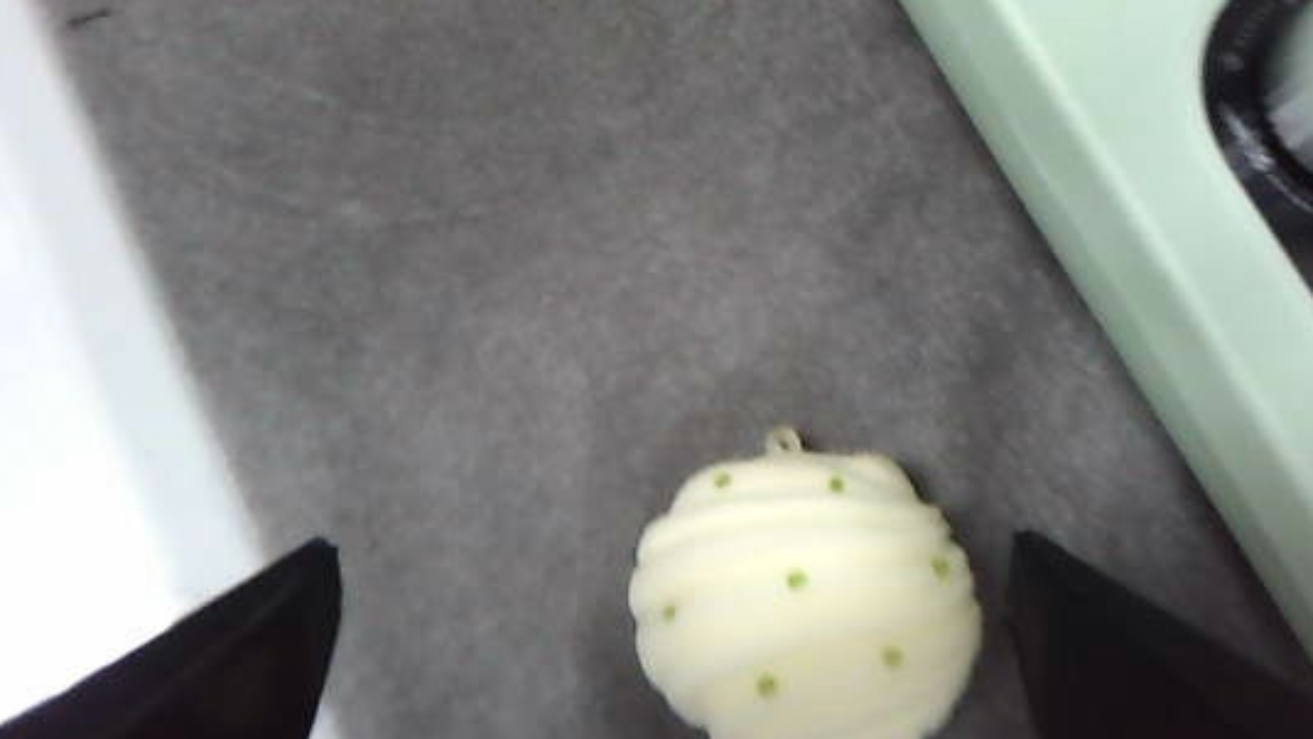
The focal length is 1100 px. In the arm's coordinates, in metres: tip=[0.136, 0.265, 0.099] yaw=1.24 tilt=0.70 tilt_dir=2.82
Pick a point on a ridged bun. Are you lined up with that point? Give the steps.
Ridged bun: pixel (808, 612)
Going straight down, the gripper lands at: (679, 606)
Error right in the image ≈ 0.019 m
Error up in the image ≈ -0.001 m
Image right, in the arm's axes = (cos(yaw), sin(yaw)) = (cos(1.24), sin(1.24)) = (0.325, 0.946)
Image up, in the arm's axes = (-sin(yaw), cos(yaw)) = (-0.946, 0.325)
Move = error right × image right + error up × image up = 0.019 × (0.325, 0.946) + (-0.001) × (-0.946, 0.325) = (0.007, 0.018) m
Goal = tip + move = (0.136, 0.265) + (0.007, 0.018) = (0.143, 0.283) m
Distance to move = √(0.007² + 0.018²) = 0.019 m
Lined up (within 0.02 m)? 0.019 < 0.02, so yes
